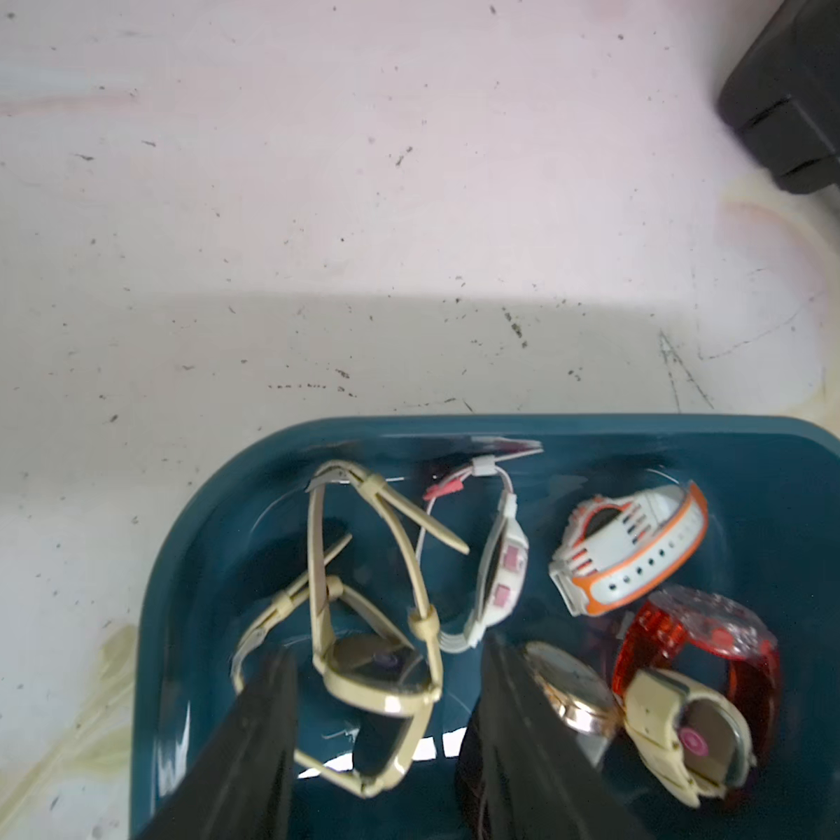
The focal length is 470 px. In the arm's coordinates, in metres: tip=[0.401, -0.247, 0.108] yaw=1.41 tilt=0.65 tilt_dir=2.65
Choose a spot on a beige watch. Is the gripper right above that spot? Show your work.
Beige watch: at (662, 719)
Going straight down, the gripper lands at: (340, 594)
Offset right in the image ≈ 0.102 m
Offset up in the image ≈ -0.036 m
Image right, in the arm's axes = (cos(yaw), sin(yaw)) = (cos(1.41), sin(1.41)) = (0.160, 0.987)
Image up, in the arm's axes = (-sin(yaw), cos(yaw)) = (-0.987, 0.160)
Move = offset right × image right + offset up × image up = 0.102 × (0.160, 0.987) + (-0.036) × (-0.987, 0.160) = (0.052, 0.095) m
Target = tip + move = (0.401, -0.247) + (0.052, 0.095) = (0.453, -0.152) m
Distance to move = √(0.052² + 0.095²) = 0.108 m
Lined up (within 0.02 m)? 0.108 ≥ 0.02, so no
